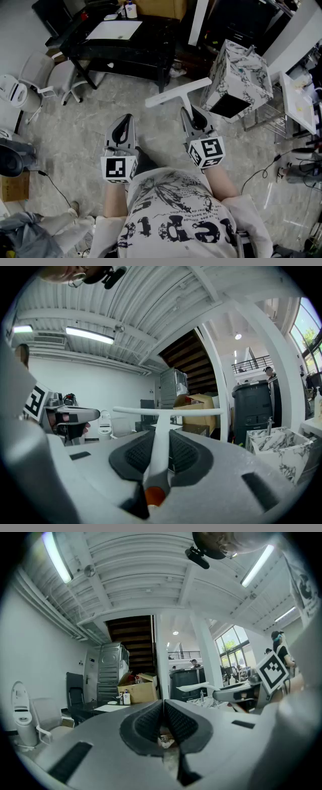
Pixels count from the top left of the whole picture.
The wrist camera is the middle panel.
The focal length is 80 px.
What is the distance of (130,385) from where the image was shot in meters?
2.82

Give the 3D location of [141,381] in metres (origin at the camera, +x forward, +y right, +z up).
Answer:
(3.183, -0.856, 0.489)

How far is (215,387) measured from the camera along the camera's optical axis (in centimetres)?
227.0

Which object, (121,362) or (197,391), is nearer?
(121,362)

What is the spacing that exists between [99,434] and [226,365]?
3.58 metres

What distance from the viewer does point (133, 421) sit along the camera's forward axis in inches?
104.18

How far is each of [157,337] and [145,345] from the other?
0.43m

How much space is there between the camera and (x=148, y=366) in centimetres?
270.7

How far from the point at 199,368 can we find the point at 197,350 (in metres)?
0.54

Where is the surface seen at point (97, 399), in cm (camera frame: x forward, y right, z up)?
(201.5, -206.9, -21.9)

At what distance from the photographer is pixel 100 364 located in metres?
2.06

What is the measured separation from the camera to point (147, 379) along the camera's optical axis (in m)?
3.36

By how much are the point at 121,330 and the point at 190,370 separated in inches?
83.45

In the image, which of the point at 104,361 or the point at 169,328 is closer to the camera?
the point at 169,328

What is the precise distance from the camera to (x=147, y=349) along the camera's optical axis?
2130mm

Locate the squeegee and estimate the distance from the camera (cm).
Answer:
(160, 437), 9.8 cm

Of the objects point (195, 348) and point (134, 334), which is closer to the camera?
point (134, 334)

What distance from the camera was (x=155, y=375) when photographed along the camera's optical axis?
368.7 centimetres
